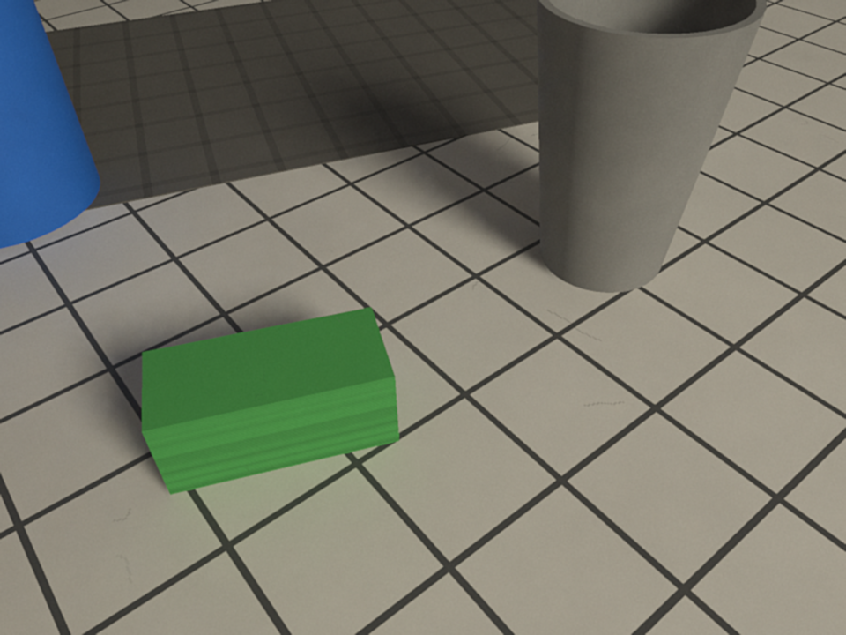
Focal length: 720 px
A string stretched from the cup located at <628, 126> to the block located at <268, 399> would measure 14.0cm.
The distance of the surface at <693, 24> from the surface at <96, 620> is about 27.0cm.
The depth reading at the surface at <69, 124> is 31.9cm.
